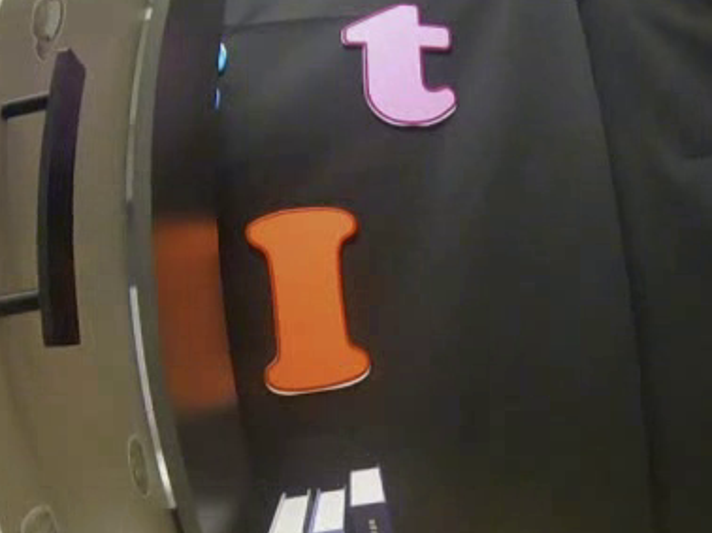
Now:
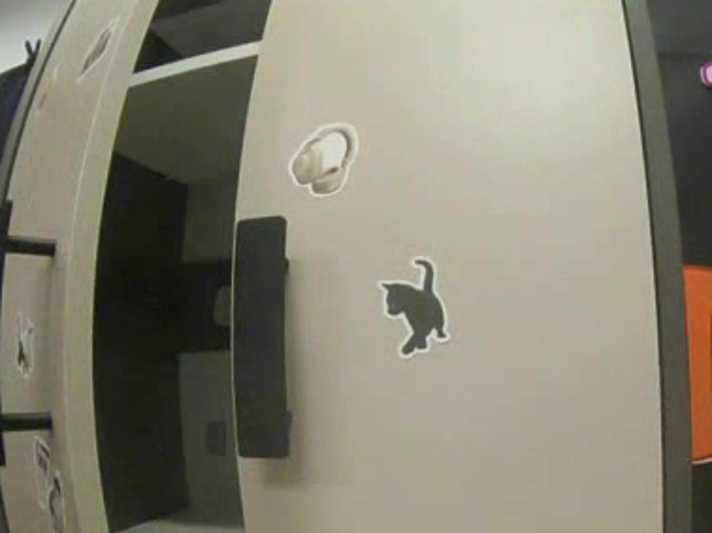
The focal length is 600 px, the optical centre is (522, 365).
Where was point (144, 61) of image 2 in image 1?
out of view
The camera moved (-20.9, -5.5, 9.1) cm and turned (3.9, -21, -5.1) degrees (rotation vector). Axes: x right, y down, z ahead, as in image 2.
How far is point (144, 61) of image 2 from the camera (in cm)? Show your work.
Match in image 1: out of view, so can't triangulate
Estimated depth ≈ 53.8 cm
